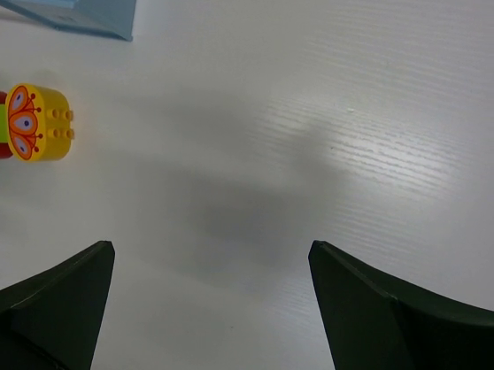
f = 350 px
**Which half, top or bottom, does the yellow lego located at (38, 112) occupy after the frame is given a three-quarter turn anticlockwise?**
top

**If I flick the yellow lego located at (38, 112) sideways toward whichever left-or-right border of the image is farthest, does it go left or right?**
right

